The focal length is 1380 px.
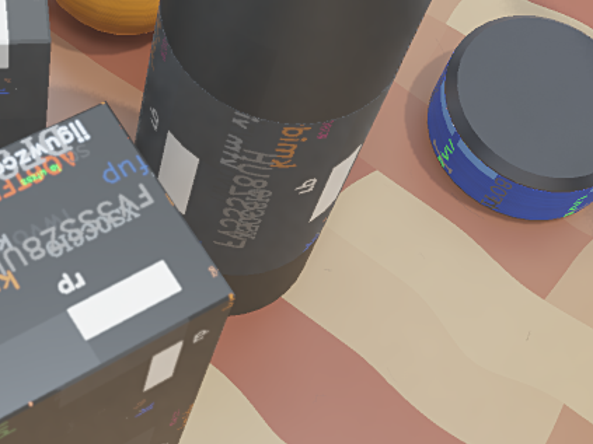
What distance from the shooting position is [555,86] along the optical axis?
0.568 m

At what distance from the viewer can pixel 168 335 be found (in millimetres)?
293

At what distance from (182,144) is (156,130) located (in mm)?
17

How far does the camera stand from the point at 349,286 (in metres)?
0.549

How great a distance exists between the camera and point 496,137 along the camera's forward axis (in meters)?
0.551

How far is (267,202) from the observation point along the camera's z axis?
0.445m

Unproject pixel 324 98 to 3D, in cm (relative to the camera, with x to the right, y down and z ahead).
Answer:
(0.8, -3.5, 38.9)

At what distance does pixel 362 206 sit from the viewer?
22.27 inches

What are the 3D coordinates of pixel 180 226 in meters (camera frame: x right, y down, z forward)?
(-0.025, 0.001, 0.302)

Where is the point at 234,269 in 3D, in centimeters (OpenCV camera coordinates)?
(-2.2, 1.7, 49.3)

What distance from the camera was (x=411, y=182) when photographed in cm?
57.5

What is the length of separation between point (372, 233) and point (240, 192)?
0.431 ft

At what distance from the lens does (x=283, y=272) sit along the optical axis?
0.511 metres

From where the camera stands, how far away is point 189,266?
0.298 meters
